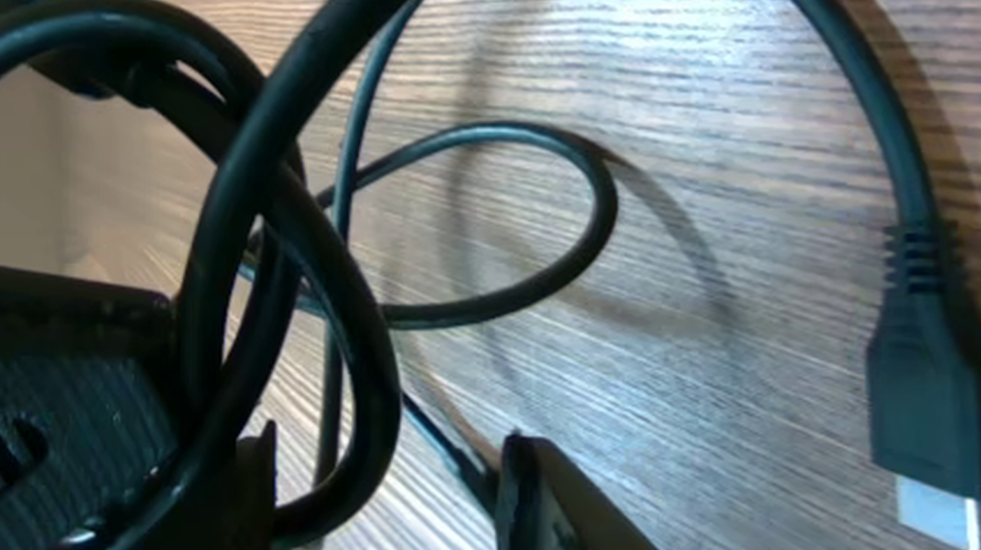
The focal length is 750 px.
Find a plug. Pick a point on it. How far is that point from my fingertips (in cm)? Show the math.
Where the fingertips would meet: pixel (393, 472), depth ≈ 9.5 cm
Plug: pixel (940, 382), depth ≈ 11.7 cm
Forward = object depth - fingertip depth = 11.7 - 9.5 = 2.2 cm
Right of the fingertips ≈ 8.6 cm
Down from the fingertips ≈ -0.6 cm
Total distance = sqrt(forward^2 + right^2 + down^2) = sqrt(2.2^2 + 8.6^2 + (-0.6)^2) = 8.9 cm
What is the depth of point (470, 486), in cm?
23.4
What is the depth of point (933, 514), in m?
0.13
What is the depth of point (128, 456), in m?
0.09
